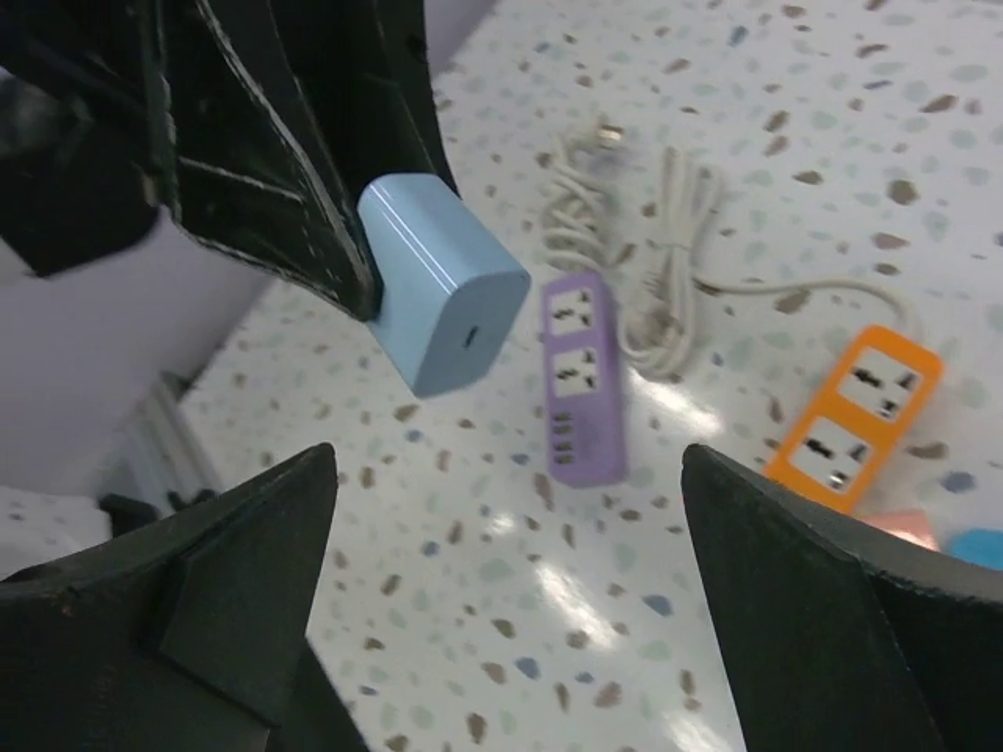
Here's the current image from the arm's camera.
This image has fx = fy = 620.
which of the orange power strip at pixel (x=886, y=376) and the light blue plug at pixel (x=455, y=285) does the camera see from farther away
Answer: the orange power strip
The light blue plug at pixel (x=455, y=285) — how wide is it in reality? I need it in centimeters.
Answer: 5.1 cm
